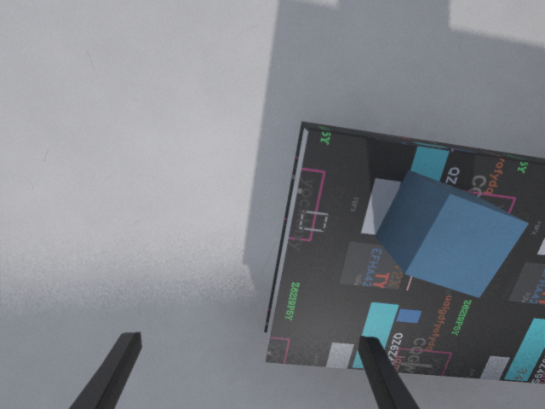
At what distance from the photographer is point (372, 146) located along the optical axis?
165mm

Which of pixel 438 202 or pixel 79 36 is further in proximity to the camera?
pixel 79 36

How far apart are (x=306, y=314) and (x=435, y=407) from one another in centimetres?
15.9

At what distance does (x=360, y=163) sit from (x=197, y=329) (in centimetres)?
15.2

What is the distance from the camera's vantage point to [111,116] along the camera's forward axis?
0.179 metres

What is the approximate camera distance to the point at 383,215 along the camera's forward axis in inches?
6.99

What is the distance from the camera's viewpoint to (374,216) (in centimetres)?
17.8

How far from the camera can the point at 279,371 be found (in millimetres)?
245

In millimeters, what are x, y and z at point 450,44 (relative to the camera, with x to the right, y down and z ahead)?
(92, -82, 177)

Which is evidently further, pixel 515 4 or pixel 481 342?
pixel 481 342

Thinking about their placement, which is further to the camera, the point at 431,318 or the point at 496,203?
the point at 431,318

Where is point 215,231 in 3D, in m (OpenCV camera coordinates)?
(-0.034, 0.016, 0.205)

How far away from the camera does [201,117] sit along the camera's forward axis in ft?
0.597

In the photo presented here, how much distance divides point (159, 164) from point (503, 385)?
0.297 meters

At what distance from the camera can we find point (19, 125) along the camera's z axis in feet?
0.585

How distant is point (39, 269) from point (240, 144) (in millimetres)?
144

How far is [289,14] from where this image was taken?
168mm
